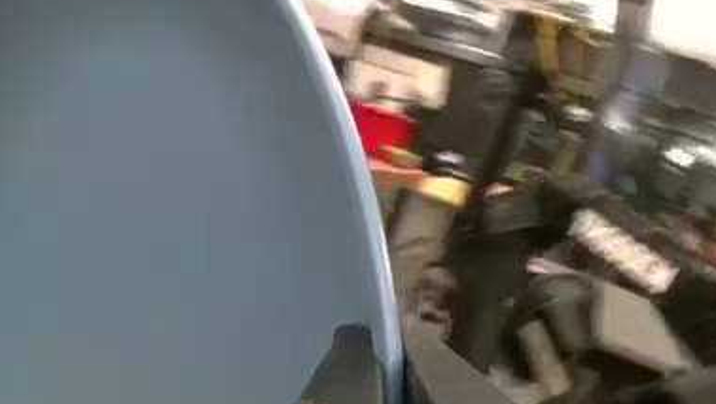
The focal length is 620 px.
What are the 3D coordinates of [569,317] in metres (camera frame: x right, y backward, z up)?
(0.123, -0.357, -0.068)

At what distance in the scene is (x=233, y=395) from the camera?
5.32 inches

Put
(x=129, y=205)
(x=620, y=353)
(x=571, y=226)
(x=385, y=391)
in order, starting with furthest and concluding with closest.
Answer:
1. (x=571, y=226)
2. (x=620, y=353)
3. (x=129, y=205)
4. (x=385, y=391)

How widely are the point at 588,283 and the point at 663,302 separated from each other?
0.058 m

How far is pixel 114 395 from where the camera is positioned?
155 millimetres

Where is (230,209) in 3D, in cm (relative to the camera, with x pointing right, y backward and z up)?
(-2.9, -13.7, -0.2)

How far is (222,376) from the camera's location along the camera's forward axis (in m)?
0.137

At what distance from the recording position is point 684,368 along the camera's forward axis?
33.6 cm

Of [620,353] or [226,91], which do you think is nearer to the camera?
[226,91]

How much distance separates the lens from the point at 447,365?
0.289 ft

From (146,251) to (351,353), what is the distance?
7.9 centimetres

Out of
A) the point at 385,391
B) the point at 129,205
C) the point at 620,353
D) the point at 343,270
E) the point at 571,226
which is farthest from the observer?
the point at 571,226

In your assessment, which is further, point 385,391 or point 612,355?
point 612,355

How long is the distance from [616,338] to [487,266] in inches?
8.10

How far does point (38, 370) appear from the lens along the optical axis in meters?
0.168

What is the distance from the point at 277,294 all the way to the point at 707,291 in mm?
345

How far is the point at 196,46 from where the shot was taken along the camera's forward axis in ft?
0.455

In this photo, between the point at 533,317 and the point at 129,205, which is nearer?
the point at 129,205

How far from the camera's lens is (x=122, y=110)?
154mm

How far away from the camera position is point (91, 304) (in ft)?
0.527

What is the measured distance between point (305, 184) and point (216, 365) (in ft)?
0.163

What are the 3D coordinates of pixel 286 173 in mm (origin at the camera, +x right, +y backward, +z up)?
(-15, -125, 6)

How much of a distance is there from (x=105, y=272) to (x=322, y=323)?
0.233ft
